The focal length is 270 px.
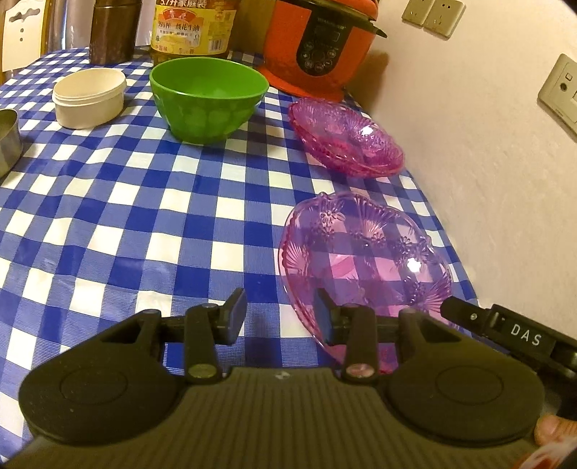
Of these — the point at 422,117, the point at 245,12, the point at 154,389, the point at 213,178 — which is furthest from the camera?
the point at 245,12

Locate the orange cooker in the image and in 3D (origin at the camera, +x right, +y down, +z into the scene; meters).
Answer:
(317,47), at (0.064, -0.324, 0.401)

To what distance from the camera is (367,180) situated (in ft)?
1.209

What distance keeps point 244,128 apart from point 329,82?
23.3cm

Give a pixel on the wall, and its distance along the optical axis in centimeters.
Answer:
(487, 162), 29.0 centimeters

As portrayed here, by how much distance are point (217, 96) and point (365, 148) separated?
0.797 feet

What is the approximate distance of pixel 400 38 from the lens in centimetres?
44.1

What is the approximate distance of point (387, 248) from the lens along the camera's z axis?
0.239 metres

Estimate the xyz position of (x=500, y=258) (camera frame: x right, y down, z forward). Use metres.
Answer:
(0.287, 0.040, 0.266)

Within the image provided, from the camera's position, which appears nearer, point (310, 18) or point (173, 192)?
point (173, 192)

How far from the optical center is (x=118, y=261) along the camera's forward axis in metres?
0.189

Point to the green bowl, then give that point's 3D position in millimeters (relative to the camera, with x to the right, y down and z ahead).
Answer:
(207, 99), at (-74, -129, 241)

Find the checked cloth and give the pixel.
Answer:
[126, 224]

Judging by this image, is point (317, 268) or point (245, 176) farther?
point (245, 176)

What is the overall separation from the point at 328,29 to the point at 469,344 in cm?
49.2

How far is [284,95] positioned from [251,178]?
0.924 ft

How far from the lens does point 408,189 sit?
393mm

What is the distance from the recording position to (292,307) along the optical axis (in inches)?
7.64

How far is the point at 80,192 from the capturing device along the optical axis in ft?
0.705

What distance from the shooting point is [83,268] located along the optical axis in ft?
0.568

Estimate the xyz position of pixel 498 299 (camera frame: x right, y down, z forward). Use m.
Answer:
(0.284, 0.093, 0.259)
